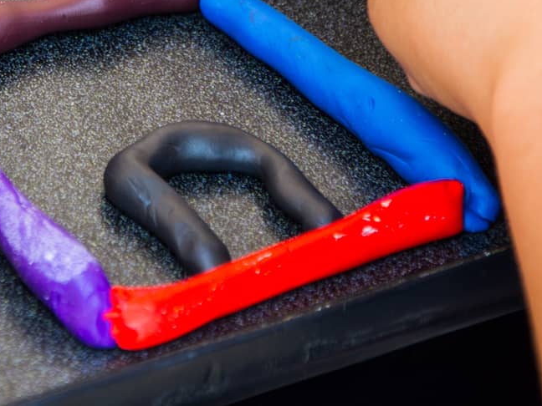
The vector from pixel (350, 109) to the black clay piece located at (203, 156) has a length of 33 mm.
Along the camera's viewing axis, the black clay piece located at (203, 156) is 391 mm out.
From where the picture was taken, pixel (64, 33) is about 418 mm away.
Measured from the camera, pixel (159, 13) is 424 mm away.
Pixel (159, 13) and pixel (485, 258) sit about 89 mm from each other.
